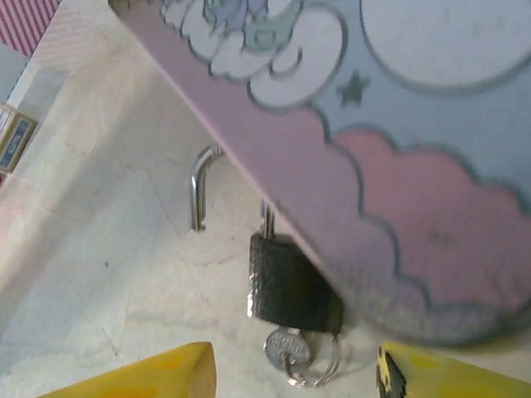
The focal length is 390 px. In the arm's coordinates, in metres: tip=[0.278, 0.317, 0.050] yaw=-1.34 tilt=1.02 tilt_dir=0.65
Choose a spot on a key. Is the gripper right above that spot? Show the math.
Key: pixel (285, 351)
Spot straight below the gripper: (363, 369)
Error right in the image ~ -0.027 m
Error up in the image ~ 0.006 m
Image right, in the arm's axes = (cos(yaw), sin(yaw)) = (cos(-1.34), sin(-1.34)) = (0.229, -0.973)
Image up, in the arm's axes = (-sin(yaw), cos(yaw)) = (0.973, 0.229)
Move = error right * image right + error up * image up = -0.027 * (0.229, -0.973) + 0.006 * (0.973, 0.229) = (0.000, 0.028) m
Goal = tip + move = (0.278, 0.317) + (0.000, 0.028) = (0.278, 0.345) m
Length of the move = sqrt(0.000**2 + 0.028**2) = 0.028 m
Lined up (within 0.02 m)? 0.028 >= 0.02, so no
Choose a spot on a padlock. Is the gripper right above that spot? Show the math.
Padlock: pixel (291, 285)
Spot straight below the gripper: (363, 369)
Error right in the image ~ -0.012 m
Error up in the image ~ 0.023 m
Image right, in the arm's axes = (cos(yaw), sin(yaw)) = (cos(-1.34), sin(-1.34)) = (0.229, -0.973)
Image up, in the arm's axes = (-sin(yaw), cos(yaw)) = (0.973, 0.229)
Move = error right * image right + error up * image up = -0.012 * (0.229, -0.973) + 0.023 * (0.973, 0.229) = (0.020, 0.017) m
Goal = tip + move = (0.278, 0.317) + (0.020, 0.017) = (0.298, 0.334) m
Length of the move = sqrt(0.020**2 + 0.017**2) = 0.026 m
Lined up (within 0.02 m)? 0.026 >= 0.02, so no
